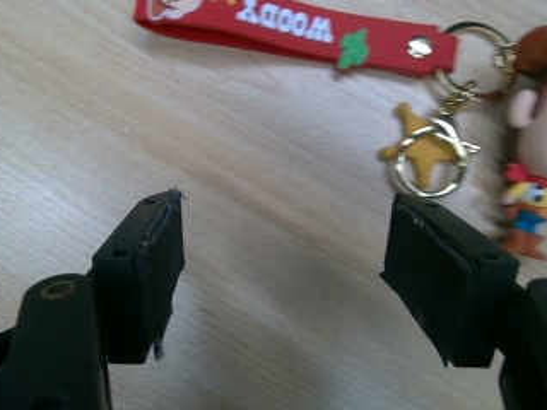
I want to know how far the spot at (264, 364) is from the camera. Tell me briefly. Approximately 12.7 cm.
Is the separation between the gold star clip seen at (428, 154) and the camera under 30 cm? yes
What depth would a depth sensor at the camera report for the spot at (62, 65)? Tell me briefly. Somewhere near 12.9 cm.
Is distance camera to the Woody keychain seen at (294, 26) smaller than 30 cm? yes
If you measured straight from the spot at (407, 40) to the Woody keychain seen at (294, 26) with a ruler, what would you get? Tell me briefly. Just about 3.8 cm.
